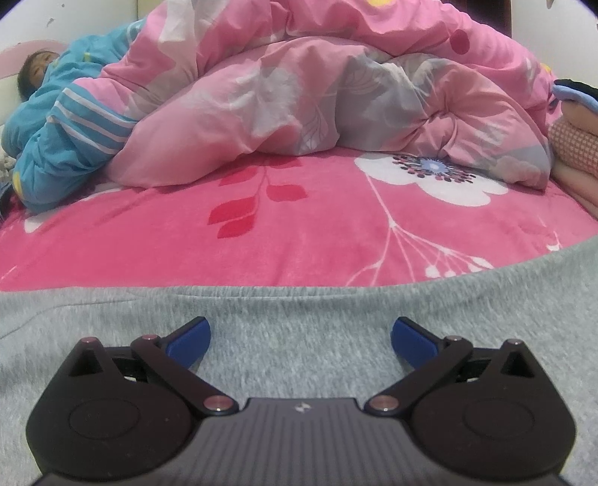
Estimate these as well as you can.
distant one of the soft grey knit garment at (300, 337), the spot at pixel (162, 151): The spot at pixel (162, 151).
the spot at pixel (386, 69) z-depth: 0.342 metres.
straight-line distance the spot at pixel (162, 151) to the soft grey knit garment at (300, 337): 0.310 metres.
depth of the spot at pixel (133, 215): 0.282 metres.
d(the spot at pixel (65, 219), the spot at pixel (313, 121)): 0.379 metres.
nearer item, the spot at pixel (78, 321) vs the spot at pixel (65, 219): The spot at pixel (78, 321).
